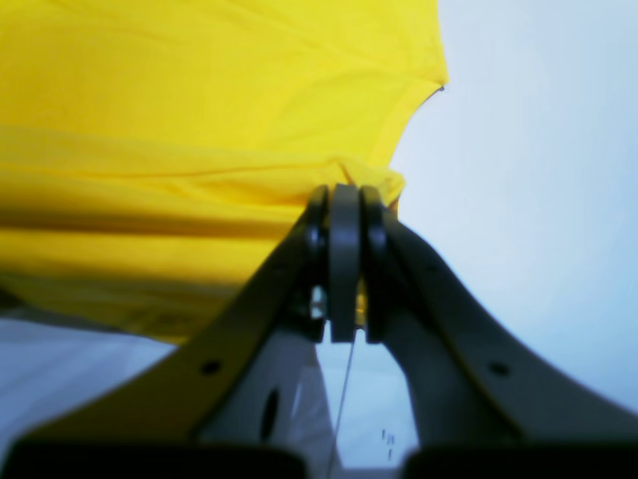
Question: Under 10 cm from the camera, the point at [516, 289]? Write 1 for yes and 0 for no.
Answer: 0

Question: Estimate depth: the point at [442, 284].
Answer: About 7.4 cm from the camera.

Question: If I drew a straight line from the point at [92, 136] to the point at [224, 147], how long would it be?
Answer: I'd say 7.9 cm.

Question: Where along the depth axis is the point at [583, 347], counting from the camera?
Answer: It's about 25.5 cm away.

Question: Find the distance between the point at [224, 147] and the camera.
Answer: Its depth is about 24.7 cm.

